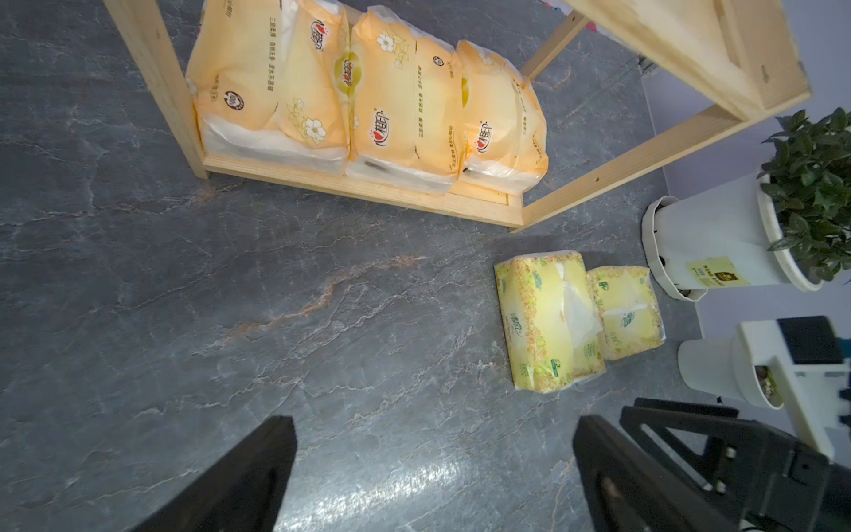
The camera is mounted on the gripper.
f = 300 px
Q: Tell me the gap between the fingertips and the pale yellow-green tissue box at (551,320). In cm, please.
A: 23.0
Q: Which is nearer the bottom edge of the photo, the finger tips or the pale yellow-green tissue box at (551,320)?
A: the finger tips
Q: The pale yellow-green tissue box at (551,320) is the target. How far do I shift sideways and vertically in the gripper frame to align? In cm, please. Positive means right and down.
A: 11.9, 9.1
